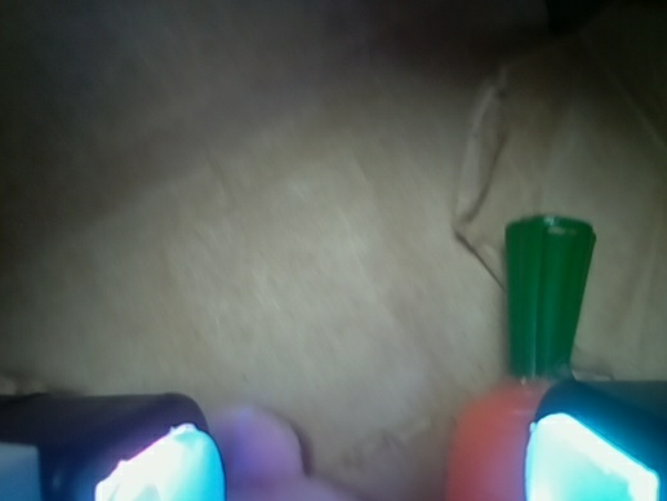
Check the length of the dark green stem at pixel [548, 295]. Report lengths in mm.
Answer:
About 35 millimetres.
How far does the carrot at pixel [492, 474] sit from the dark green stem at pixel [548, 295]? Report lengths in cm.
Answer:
About 3.9 centimetres.
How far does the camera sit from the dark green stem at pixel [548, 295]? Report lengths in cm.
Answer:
About 9.1 centimetres.
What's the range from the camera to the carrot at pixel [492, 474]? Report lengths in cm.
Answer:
About 8.6 centimetres.
